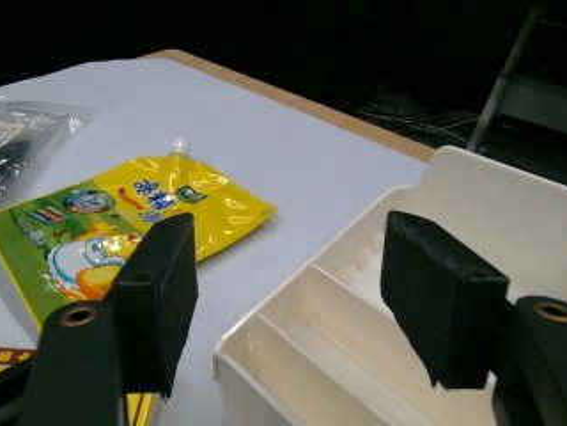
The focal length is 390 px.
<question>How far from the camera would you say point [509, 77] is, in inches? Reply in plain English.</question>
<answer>56.5 inches from the camera.</answer>
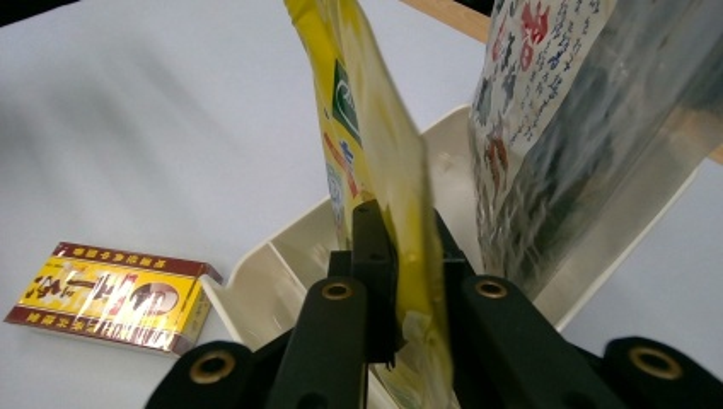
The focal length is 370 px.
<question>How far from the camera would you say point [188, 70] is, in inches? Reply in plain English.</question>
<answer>16.2 inches from the camera.</answer>
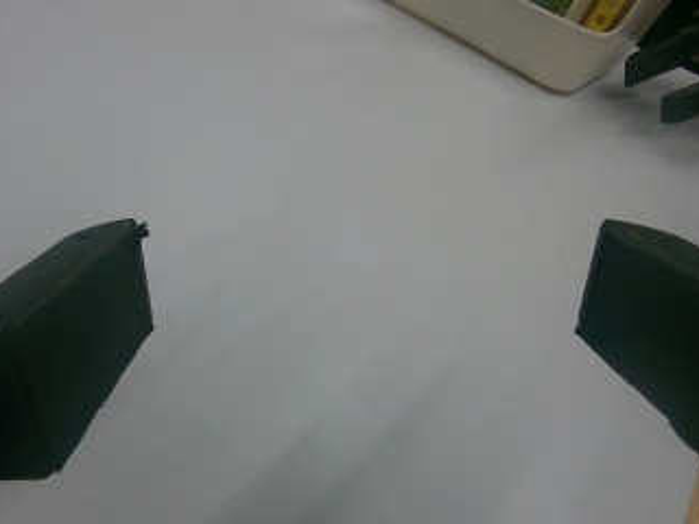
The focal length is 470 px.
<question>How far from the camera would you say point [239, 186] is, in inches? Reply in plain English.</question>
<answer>8.4 inches from the camera.</answer>
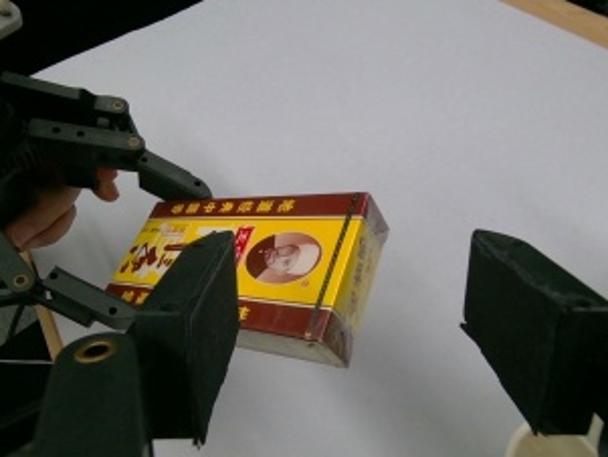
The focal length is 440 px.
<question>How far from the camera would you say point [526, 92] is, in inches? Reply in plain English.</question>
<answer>14.6 inches from the camera.</answer>
